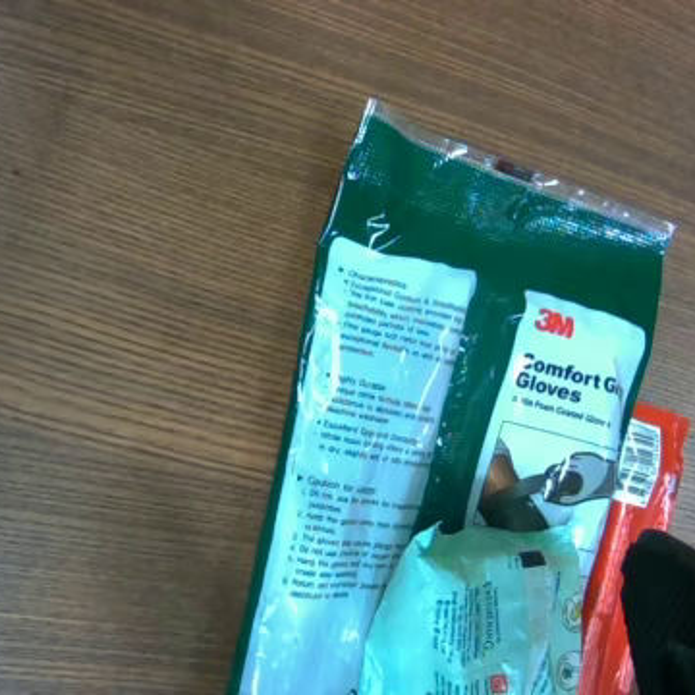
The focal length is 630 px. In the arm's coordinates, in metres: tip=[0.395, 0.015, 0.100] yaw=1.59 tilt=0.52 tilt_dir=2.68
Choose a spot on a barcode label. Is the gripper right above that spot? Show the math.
Barcode label: at (641, 443)
Going straight down, the gripper lands at: (209, 453)
Error right in the picture ≈ 0.163 m
Error up in the picture ≈ -0.001 m
Picture right, in the arm's axes = (cos(yaw), sin(yaw)) = (cos(1.59), sin(1.59)) = (-0.019, 1.000)
Picture up, in the arm's axes = (-sin(yaw), cos(yaw)) = (-1.000, -0.019)
Move = error right × picture right + error up × picture up = 0.163 × (-0.019, 1.000) + (-0.001) × (-1.000, -0.019) = (-0.002, 0.163) m
Target = tip + move = (0.395, 0.015) + (-0.002, 0.163) = (0.393, 0.178) m
Length of the move = √((-0.002)² + 0.163²) = 0.163 m
Lined up (within 0.02 m)? 0.163 ≥ 0.02, so no
